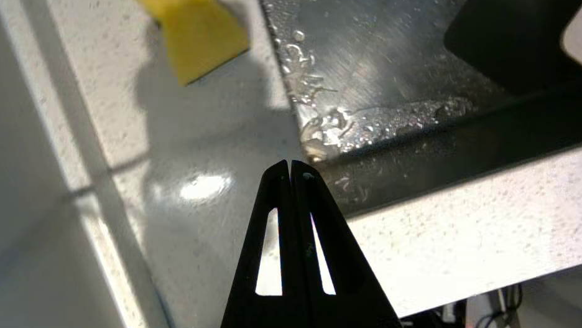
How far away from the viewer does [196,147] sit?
0.33 meters

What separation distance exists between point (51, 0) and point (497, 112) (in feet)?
1.73

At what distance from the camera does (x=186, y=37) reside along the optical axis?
0.30 m

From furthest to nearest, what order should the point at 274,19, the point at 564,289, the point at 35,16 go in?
1. the point at 564,289
2. the point at 274,19
3. the point at 35,16

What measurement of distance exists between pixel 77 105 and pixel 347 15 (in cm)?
36.0

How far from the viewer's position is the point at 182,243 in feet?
1.11

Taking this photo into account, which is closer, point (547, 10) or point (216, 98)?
point (216, 98)

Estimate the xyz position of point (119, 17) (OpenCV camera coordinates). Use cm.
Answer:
(-13.5, -11.5, 31.5)

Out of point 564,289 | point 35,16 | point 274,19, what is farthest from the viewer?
point 564,289

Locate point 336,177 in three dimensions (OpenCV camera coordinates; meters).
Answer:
(0.061, 0.019, 0.548)

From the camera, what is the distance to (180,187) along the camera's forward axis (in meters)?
0.33

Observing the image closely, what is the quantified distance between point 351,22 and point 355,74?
0.216ft

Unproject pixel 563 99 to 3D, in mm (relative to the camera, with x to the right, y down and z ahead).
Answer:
(344, -80, 543)

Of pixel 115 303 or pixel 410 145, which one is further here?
pixel 410 145

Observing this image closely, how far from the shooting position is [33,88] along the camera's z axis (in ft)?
0.92

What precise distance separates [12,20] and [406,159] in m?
0.46

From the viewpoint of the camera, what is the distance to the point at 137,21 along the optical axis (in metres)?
0.32

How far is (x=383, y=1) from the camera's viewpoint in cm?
53.8

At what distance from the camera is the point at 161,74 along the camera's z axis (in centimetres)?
32.2

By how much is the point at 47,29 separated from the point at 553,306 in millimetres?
1052

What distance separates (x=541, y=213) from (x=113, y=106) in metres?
0.37

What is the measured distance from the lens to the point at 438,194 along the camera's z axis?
1.146 feet

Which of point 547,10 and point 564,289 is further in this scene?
point 564,289
